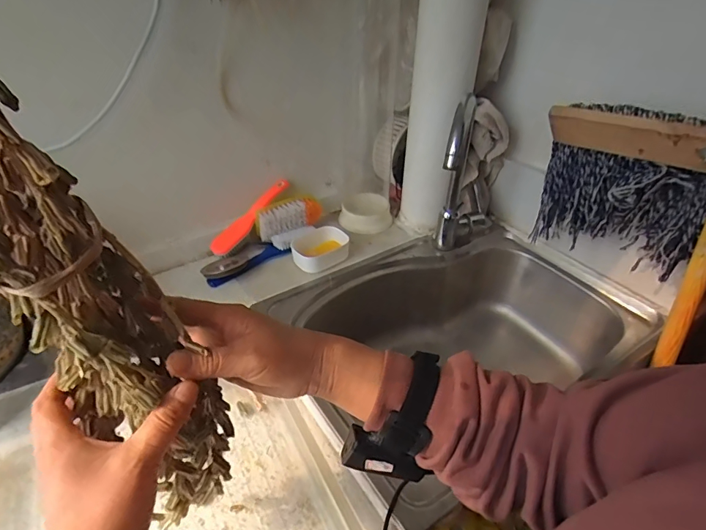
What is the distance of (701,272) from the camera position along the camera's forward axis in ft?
1.877

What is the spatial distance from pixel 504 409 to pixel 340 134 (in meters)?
0.636

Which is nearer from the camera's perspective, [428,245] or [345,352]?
[345,352]

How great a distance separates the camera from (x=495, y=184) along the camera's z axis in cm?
86.4

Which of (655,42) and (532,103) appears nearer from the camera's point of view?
(655,42)

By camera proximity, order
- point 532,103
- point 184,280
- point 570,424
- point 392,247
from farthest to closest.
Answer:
1. point 392,247
2. point 184,280
3. point 532,103
4. point 570,424

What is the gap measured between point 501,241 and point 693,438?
0.692 meters

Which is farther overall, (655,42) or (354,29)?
(354,29)

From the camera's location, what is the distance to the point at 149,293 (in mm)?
289

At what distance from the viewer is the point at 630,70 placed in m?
0.425

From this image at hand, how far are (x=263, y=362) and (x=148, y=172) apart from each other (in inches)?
21.13

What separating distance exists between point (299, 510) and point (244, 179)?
0.556 metres

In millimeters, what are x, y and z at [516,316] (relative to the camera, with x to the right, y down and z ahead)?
(335, 106, 898)

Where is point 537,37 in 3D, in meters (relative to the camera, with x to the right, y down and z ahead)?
(0.237, -0.291, 0.561)

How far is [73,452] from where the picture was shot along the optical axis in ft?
0.865

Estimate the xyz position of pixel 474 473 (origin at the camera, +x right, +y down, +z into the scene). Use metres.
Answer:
(0.090, 0.154, 0.324)

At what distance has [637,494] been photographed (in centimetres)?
22.3

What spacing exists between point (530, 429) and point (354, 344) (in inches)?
5.66

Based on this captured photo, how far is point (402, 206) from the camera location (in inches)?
36.97

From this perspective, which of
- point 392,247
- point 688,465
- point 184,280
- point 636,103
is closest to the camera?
point 688,465

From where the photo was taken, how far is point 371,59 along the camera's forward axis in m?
0.751

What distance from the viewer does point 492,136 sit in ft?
2.607

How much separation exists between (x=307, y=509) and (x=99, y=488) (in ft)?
0.921
